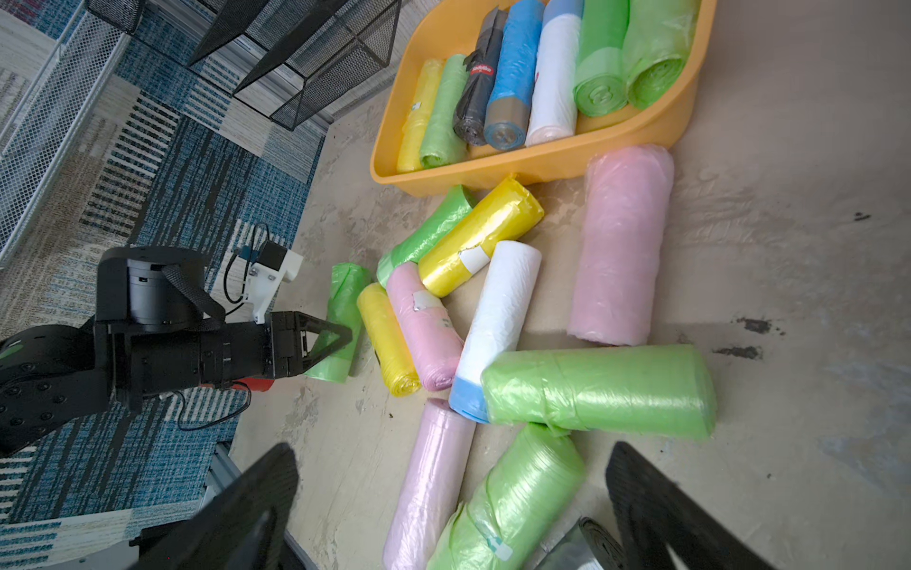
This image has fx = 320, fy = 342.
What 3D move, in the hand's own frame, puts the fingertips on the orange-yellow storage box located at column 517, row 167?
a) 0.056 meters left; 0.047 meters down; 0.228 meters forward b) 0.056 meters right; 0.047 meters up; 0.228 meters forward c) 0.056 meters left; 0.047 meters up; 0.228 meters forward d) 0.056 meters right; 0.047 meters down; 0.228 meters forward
b) 0.056 meters right; 0.047 meters up; 0.228 meters forward

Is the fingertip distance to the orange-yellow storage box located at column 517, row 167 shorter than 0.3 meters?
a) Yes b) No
a) Yes

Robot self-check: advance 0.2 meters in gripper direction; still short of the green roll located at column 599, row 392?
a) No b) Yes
a) No

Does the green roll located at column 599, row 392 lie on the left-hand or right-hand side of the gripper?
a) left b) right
b) right

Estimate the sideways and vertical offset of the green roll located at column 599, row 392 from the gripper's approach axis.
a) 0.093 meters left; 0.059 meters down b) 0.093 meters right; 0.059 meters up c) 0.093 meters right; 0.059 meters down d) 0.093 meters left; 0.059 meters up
c) 0.093 meters right; 0.059 meters down

